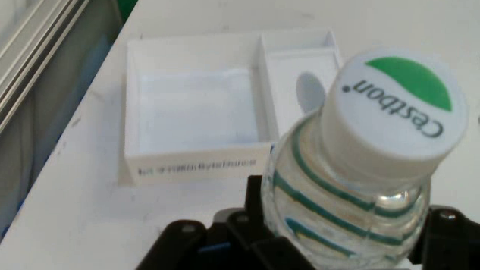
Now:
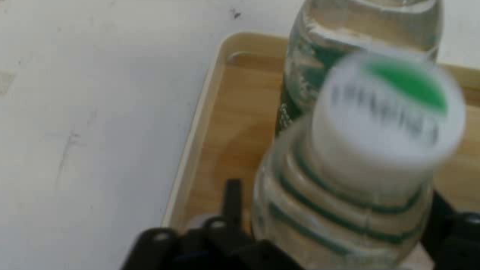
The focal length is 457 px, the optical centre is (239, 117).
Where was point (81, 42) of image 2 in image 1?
[60, 257]
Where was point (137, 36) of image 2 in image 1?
[96, 252]
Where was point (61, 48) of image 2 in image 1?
[48, 261]
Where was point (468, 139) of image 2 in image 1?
out of view
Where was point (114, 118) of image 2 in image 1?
out of view
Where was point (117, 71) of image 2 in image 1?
out of view
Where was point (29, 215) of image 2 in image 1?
out of view
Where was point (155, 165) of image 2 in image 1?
out of view
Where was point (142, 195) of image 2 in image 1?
out of view
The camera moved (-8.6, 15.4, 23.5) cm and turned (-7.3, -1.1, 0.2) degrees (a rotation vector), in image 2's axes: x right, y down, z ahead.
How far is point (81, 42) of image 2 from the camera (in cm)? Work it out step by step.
In image 1: (60, 257)
Lens distortion: small
Without the rotation = (60, 257) rotated by (7.3, 1.1, -0.2) degrees = (76, 195)
Parallax in y = 195 - 42 = 153 px
Pixels from centre = 195 - 117 = 78 px
Depth = (focal length * move down - pixels from centre * move ahead) / parallax = (457 * 15.4 - 78 * 23.5) / 153 = (7037.8 - 1833) / 153 = 5204.8 / 153 = 34.0 cm
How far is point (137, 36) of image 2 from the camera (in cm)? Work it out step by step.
In image 1: (96, 252)
Lens distortion: small
Without the rotation = (96, 252) rotated by (7.3, 1.1, -0.2) degrees = (110, 191)
Parallax in y = 191 - 36 = 155 px
Pixels from centre = 191 - 117 = 74 px
Depth = (focal length * move down - pixels from centre * move ahead) / parallax = (457 * 15.4 - 74 * 23.5) / 155 = (7037.8 - 1739) / 155 = 5298.8 / 155 = 34.2 cm
